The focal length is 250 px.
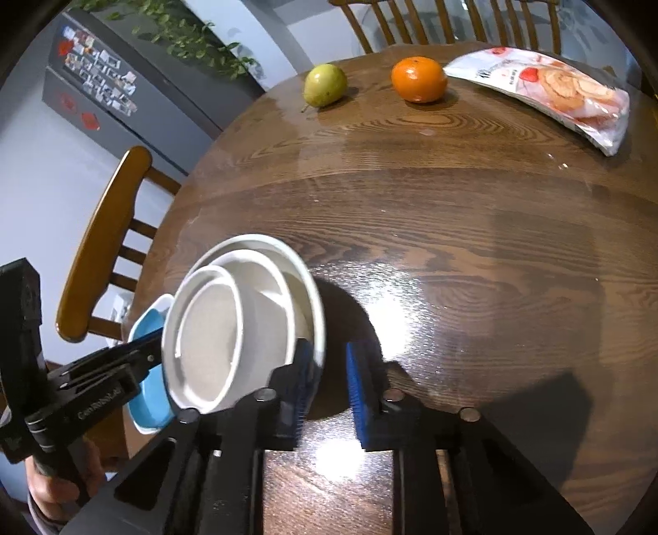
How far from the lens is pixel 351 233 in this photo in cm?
19.4

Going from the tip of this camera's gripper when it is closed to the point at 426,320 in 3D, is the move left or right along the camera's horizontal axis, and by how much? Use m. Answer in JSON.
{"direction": "right", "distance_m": 0.061}

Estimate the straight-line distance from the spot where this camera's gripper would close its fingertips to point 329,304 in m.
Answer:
0.06

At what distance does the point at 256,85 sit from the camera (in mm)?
1018

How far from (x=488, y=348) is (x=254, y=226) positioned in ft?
0.76

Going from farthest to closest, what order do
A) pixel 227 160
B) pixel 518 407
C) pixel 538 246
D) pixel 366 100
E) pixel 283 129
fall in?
pixel 227 160 > pixel 283 129 > pixel 366 100 > pixel 538 246 > pixel 518 407

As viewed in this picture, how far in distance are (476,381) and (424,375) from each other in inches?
1.29

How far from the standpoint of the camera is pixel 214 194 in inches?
12.81

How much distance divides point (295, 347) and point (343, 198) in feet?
0.47

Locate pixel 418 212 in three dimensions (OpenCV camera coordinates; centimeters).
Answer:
(6.8, -5.2, 17.4)

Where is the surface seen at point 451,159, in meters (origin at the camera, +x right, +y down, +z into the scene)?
(0.104, -0.103, 0.176)

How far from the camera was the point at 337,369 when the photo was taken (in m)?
0.16

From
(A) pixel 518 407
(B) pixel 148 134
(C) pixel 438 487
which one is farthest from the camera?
(B) pixel 148 134

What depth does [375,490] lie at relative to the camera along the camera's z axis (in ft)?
0.39

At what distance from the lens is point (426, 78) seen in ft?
0.57

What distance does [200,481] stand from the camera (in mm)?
49

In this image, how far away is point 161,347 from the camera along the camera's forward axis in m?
0.14

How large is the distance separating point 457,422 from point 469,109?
0.893ft

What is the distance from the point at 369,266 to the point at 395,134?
0.468 feet

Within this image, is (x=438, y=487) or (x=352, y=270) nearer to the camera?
(x=438, y=487)

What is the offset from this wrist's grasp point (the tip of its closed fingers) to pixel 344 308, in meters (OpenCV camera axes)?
(0.011, -0.018, 0.046)

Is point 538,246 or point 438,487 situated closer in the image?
point 438,487

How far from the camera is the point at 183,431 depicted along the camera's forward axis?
60 mm

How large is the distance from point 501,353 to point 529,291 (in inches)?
1.69

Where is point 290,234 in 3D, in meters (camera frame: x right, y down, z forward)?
(-0.032, -0.042, 0.222)

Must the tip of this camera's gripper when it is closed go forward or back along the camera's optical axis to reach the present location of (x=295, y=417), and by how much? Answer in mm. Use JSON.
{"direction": "back", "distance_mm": 55}

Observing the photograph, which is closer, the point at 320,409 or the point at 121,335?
the point at 320,409
